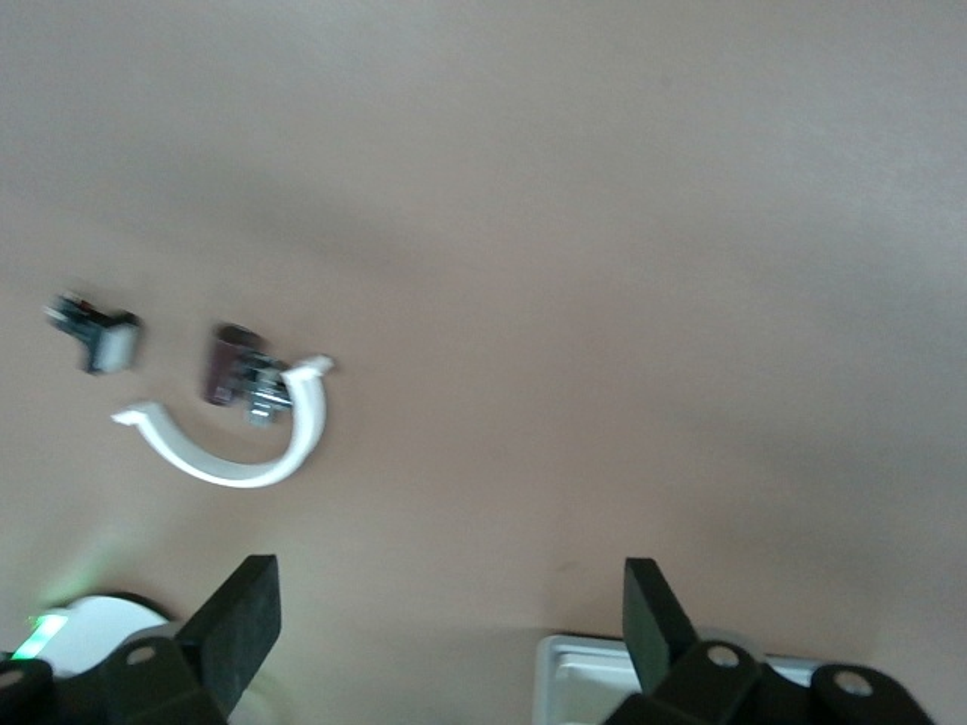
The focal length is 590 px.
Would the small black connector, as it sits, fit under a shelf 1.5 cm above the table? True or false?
False.

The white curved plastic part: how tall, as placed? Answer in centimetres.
It stands 2.3 cm high.

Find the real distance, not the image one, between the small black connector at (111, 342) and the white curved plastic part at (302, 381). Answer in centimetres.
Looks like 16.1 cm.

